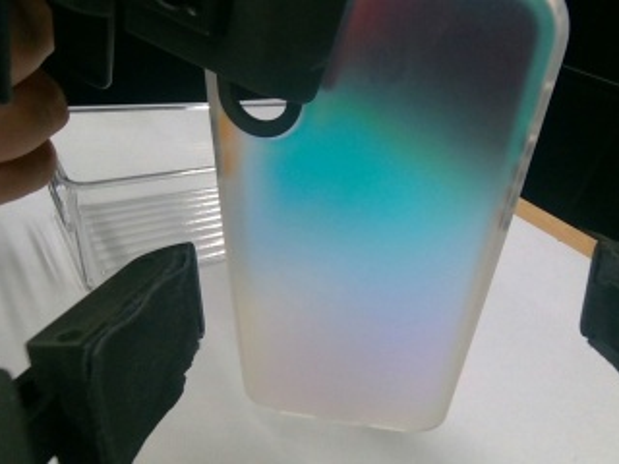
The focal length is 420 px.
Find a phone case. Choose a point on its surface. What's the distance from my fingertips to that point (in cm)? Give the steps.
Where the fingertips would meet: pixel (388, 256), depth ~ 11.2 cm
Phone case: pixel (368, 198), depth ~ 10.7 cm
Forward = object depth - fingertip depth = 10.7 - 11.2 = -0.5 cm
Right of the fingertips ~ -0.5 cm
Down from the fingertips ~ -1.5 cm
Distance = sqrt(forward**2 + right**2 + down**2) = sqrt((-0.5)**2 + (-0.5)**2 + (-1.5)**2) = 1.7 cm
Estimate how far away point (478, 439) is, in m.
0.218
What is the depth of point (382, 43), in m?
0.088
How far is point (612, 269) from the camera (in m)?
0.080
